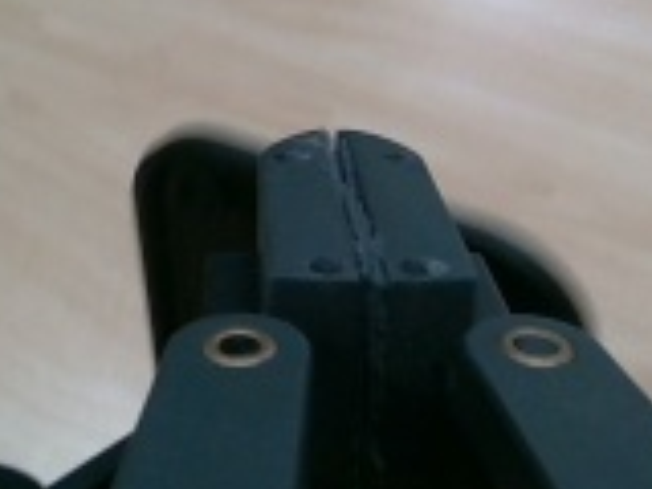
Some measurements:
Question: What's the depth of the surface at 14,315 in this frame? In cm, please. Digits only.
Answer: 31.5

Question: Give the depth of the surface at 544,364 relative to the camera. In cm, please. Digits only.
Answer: 7.3

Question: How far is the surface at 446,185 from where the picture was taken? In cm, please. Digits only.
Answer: 34.9

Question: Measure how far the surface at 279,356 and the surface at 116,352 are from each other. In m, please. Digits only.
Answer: 0.241

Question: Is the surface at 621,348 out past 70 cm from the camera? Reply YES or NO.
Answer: NO

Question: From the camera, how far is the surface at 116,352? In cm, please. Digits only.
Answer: 30.2

